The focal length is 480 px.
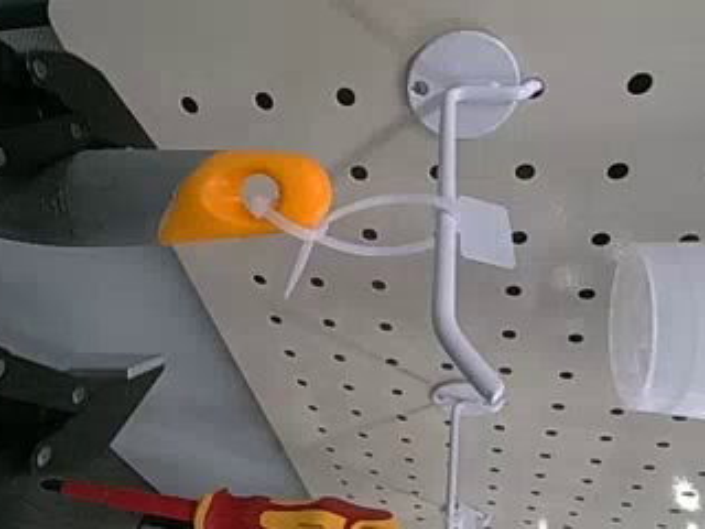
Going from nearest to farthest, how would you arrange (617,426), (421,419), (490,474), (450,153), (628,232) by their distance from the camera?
(450,153), (628,232), (617,426), (421,419), (490,474)

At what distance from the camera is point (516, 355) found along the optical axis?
22.7 centimetres

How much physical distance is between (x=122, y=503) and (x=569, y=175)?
0.869ft

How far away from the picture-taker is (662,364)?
0.231ft

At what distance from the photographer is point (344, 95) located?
15.8 cm

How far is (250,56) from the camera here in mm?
154

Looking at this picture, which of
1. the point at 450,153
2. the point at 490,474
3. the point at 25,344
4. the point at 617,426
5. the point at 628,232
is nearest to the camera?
the point at 450,153

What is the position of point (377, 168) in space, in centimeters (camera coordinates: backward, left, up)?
(-17.2, -0.9, 3.4)

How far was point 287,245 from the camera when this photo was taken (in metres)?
0.209

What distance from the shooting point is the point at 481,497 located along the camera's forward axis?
1.144ft

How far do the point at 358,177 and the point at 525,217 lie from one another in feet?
0.205

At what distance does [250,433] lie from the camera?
426 mm

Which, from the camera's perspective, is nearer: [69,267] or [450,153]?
[450,153]

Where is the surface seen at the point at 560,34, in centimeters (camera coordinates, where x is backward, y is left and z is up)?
(-12.9, -5.7, 6.3)

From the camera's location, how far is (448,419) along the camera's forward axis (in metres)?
0.282

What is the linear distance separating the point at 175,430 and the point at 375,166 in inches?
15.48

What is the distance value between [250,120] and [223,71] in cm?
1.8

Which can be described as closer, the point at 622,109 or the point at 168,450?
the point at 622,109

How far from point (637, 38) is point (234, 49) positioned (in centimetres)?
11.7

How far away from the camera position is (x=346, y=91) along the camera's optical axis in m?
0.156

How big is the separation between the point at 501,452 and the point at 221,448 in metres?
0.285

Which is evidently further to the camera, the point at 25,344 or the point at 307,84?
the point at 25,344

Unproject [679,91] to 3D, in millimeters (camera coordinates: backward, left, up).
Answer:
(-132, -92, 49)
